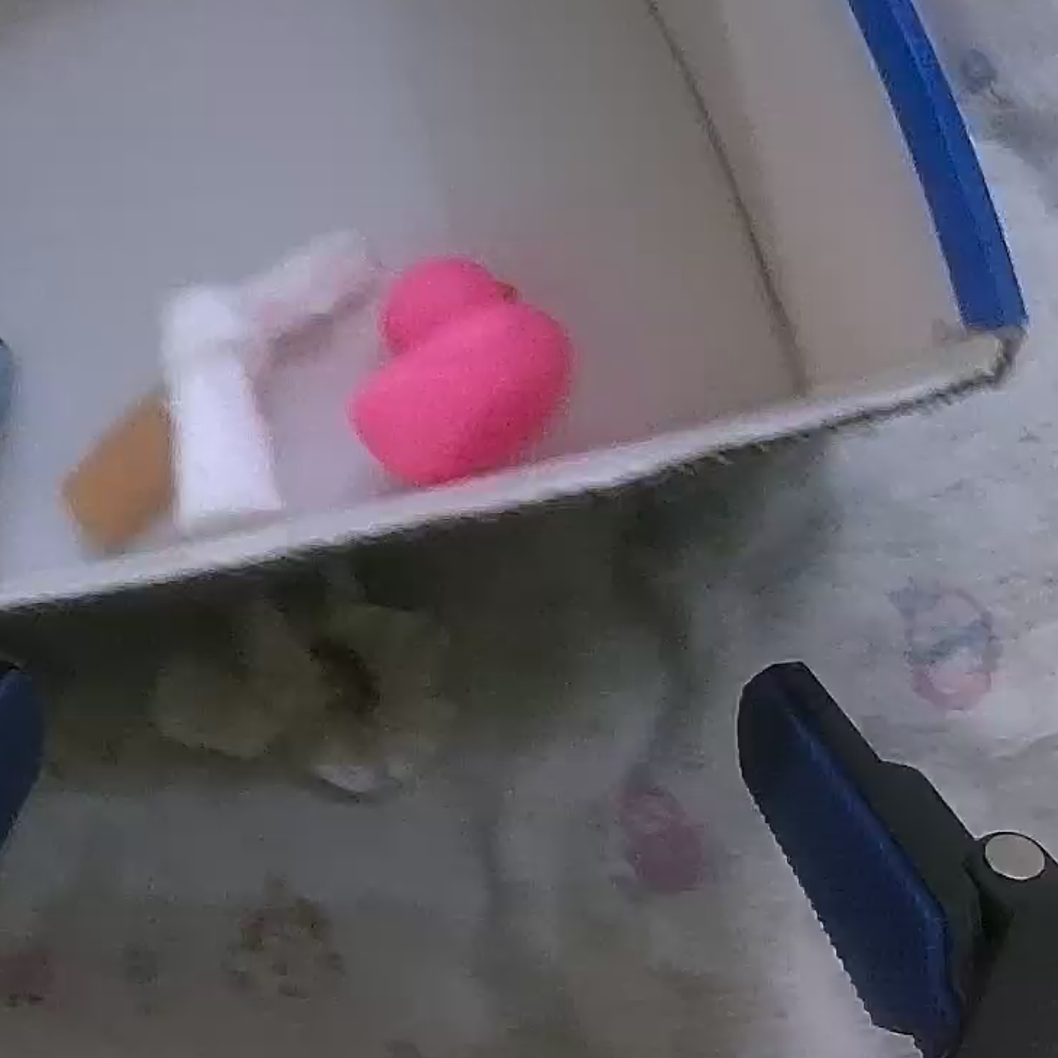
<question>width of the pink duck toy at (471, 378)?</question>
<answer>4.3 centimeters</answer>
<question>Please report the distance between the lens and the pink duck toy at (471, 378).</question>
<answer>17.3 centimeters</answer>
